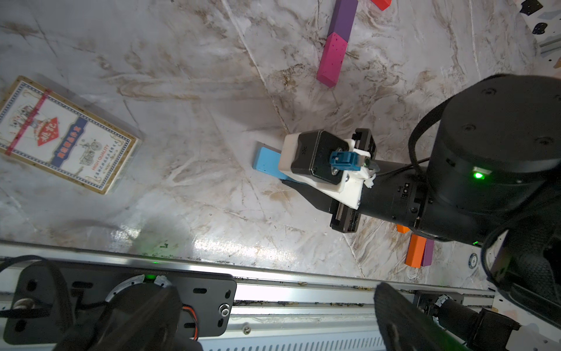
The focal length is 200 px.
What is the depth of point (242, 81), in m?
0.244
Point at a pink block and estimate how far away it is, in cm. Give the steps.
Position in the image: (336, 44)
Edges: (321, 57), (342, 62)
Apparent size = √((342 - 321)² + (62 - 57)²) = 22 px
True size ≈ 3.2 cm
Depth = focal length × true size / apparent size = 200 × 3.2 / 22 = 29.1 cm
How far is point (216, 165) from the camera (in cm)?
23.9
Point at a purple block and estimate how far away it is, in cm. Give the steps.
Position in the image: (336, 26)
Edges: (332, 16), (353, 21)
Apparent size = √((353 - 332)² + (21 - 16)²) = 22 px
True size ≈ 3.3 cm
Depth = focal length × true size / apparent size = 200 × 3.3 / 22 = 30.0 cm
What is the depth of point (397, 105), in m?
0.359
